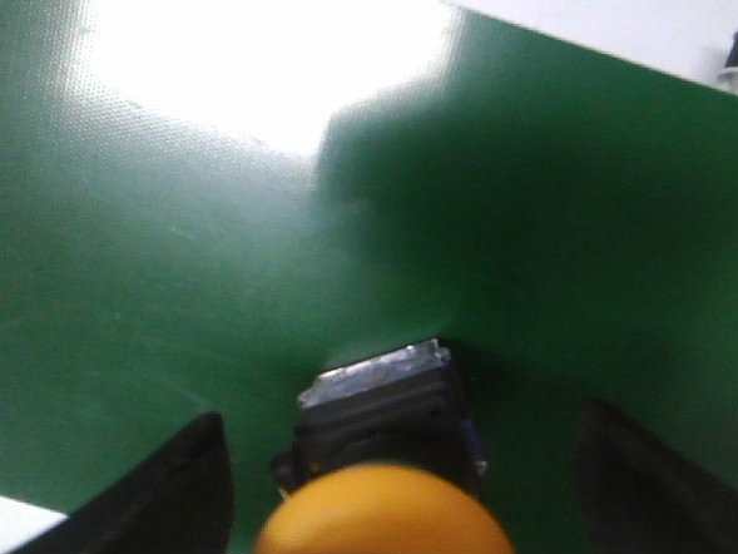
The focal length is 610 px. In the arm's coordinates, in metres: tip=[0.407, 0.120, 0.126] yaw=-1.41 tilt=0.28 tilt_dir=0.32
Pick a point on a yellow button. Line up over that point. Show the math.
Yellow button: pixel (371, 533)
Going straight down, the gripper lands at: (409, 454)
Error right in the image ≈ -0.005 m
Error up in the image ≈ 0.000 m
Image right, in the arm's axes = (cos(yaw), sin(yaw)) = (cos(-1.41), sin(-1.41)) = (0.160, -0.987)
Image up, in the arm's axes = (-sin(yaw), cos(yaw)) = (0.987, 0.160)
Move = error right · image right + error up · image up = -0.005 · (0.160, -0.987) + 0.000 · (0.987, 0.160) = (-0.001, 0.005) m
Goal = tip + move = (0.407, 0.120) + (-0.001, 0.005) = (0.406, 0.125) m
Length of the move = √((-0.001)² + 0.005²) = 0.005 m
Lined up before moving (within 0.02 m)? 0.005 < 0.02, so yes
